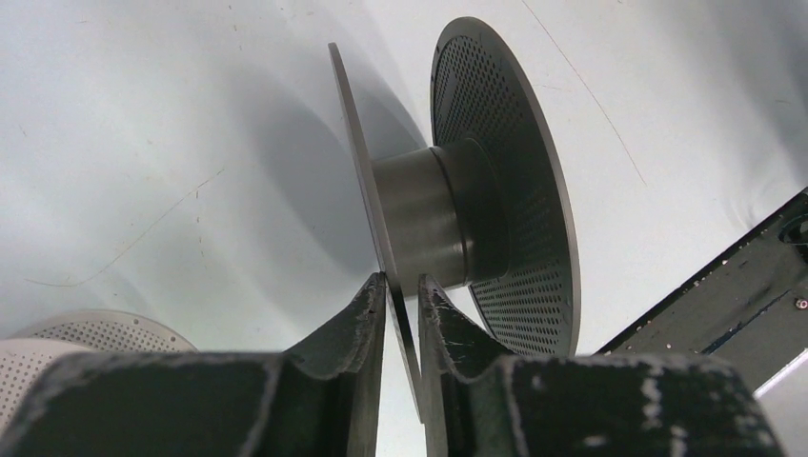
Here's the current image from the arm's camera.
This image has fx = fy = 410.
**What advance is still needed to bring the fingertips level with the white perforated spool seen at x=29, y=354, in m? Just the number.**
0.019

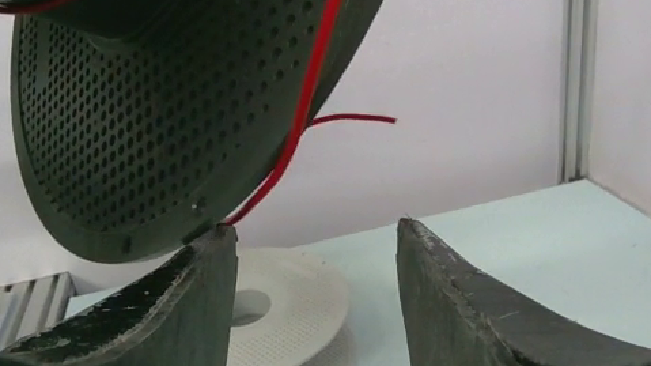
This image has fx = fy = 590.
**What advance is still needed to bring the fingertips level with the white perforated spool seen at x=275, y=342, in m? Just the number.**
0.113

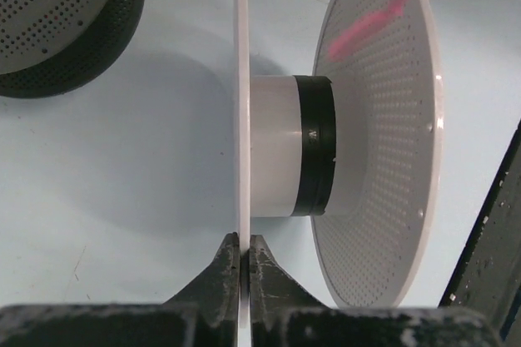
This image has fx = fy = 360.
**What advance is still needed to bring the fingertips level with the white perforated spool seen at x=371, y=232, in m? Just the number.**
0.014

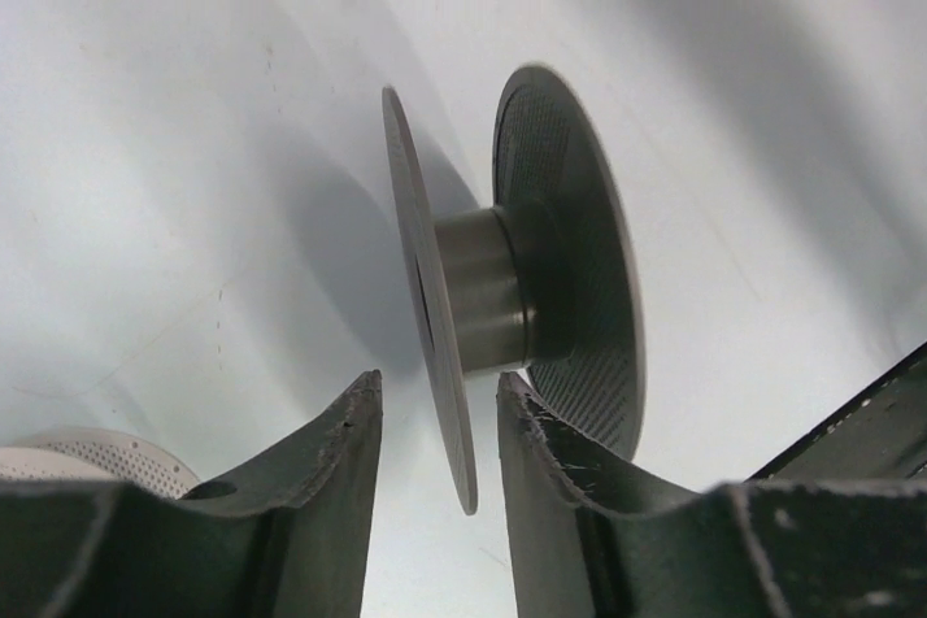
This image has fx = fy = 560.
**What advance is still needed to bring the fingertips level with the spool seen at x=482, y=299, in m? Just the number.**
0.073

